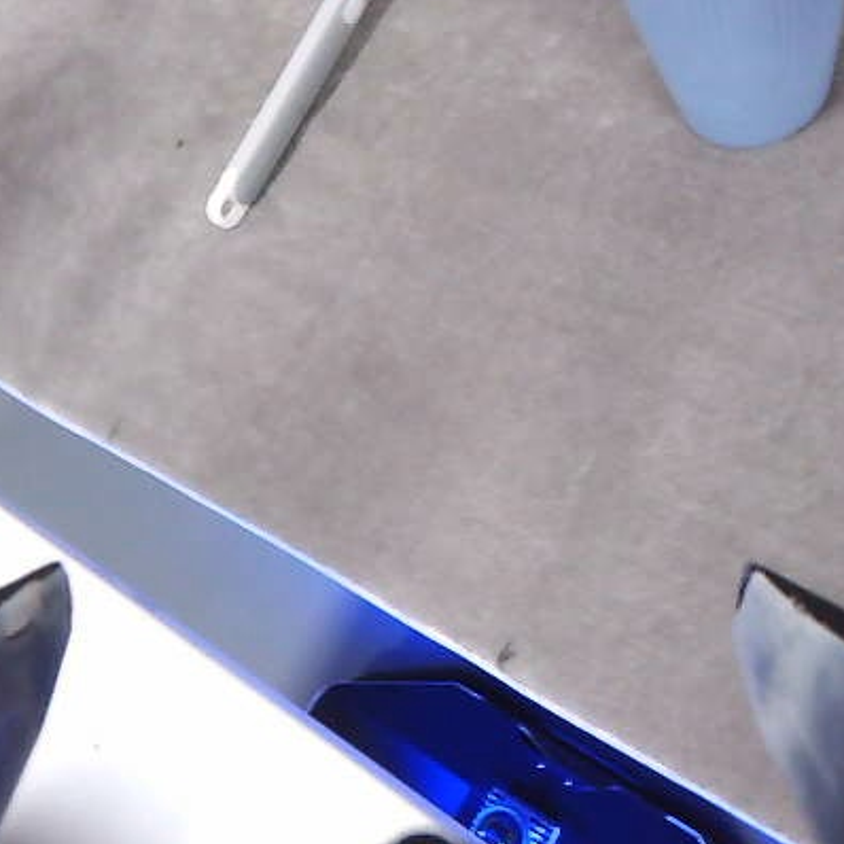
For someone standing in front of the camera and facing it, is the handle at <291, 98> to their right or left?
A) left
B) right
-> B)
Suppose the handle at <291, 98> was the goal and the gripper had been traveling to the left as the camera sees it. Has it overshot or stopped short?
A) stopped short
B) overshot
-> A)
